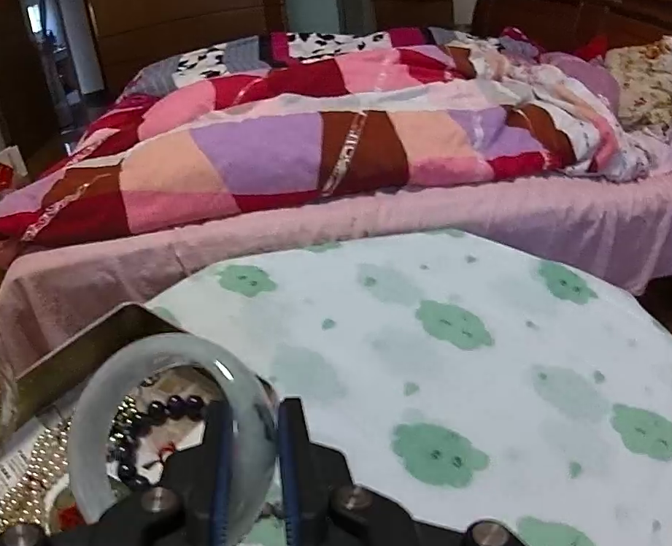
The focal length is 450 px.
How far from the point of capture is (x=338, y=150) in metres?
0.85

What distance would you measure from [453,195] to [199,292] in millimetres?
637

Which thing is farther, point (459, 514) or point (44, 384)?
point (44, 384)

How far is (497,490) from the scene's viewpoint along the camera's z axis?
0.24 m

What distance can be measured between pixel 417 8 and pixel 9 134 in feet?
10.52

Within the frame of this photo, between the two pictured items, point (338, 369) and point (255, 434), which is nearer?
point (255, 434)

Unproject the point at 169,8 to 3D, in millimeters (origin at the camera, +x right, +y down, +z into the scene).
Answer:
(-1051, -1867, 2554)

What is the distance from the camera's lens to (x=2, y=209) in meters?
0.75

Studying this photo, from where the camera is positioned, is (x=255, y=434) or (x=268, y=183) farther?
(x=268, y=183)

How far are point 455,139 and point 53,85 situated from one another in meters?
3.98

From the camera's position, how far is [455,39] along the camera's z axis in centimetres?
194.1

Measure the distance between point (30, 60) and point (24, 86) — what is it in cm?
32.7

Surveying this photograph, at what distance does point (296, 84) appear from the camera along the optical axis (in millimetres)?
1044

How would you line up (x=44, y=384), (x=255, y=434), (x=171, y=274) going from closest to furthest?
1. (x=255, y=434)
2. (x=44, y=384)
3. (x=171, y=274)

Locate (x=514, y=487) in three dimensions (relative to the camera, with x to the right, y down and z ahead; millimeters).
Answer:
(118, 128, 241)

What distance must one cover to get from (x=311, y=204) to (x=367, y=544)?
800 millimetres

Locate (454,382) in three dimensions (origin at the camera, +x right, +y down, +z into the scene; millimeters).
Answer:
(88, 77, 311)

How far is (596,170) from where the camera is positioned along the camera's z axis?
96.1 cm

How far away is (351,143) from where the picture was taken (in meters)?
0.86

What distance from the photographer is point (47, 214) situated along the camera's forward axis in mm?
751

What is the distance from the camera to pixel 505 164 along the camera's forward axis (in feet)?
3.05

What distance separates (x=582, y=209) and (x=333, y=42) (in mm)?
1460

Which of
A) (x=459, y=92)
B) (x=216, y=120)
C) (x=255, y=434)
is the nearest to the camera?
(x=255, y=434)
